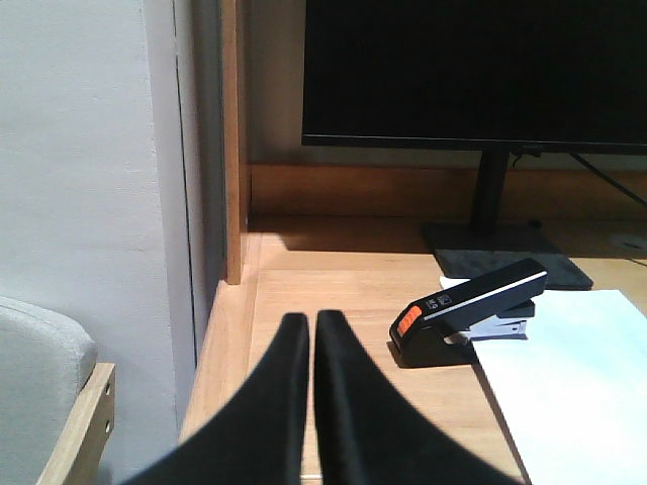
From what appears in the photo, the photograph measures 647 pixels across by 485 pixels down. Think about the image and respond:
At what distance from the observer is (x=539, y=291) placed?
45.2 cm

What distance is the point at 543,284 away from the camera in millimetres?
450

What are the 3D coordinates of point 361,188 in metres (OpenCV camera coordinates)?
(0.076, -0.050, 0.769)

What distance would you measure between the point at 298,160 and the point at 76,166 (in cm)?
35.2

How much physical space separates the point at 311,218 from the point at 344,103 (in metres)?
0.252

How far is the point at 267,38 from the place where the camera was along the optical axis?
705 mm

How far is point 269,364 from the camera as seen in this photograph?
9.0 cm

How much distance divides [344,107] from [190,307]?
328 mm

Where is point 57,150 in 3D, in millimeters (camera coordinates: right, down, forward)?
(-251, -70, 495)

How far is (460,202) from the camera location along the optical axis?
784 mm

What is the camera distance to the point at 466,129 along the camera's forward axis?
22.37 inches

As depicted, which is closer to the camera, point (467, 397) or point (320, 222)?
point (467, 397)

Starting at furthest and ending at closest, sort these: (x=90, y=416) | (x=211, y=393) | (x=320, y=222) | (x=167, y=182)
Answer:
(x=320, y=222) > (x=167, y=182) > (x=90, y=416) > (x=211, y=393)

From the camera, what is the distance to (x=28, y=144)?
19.39 inches

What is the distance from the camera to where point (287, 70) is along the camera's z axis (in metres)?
0.723

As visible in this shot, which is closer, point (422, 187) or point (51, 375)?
point (51, 375)

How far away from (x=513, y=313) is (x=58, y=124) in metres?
0.465

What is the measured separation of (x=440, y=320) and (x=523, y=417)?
0.320ft

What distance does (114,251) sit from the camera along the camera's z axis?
0.540 m

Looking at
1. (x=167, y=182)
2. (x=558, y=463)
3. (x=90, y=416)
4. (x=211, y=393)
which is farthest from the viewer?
(x=167, y=182)

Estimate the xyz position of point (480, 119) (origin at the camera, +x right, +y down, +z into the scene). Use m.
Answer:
(0.189, -0.114, 0.565)

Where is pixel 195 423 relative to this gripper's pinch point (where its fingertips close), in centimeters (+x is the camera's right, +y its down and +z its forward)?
(-8.6, 12.0, 25.1)

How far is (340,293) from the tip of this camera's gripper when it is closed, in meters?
0.449

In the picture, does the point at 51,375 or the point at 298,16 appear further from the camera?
the point at 298,16

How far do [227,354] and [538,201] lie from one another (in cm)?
57.3

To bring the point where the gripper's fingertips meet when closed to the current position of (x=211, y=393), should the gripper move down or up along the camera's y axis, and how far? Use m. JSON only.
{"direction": "down", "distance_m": 0.108}

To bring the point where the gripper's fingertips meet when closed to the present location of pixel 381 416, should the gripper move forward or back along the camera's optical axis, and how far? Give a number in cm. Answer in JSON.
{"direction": "back", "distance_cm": 4.7}
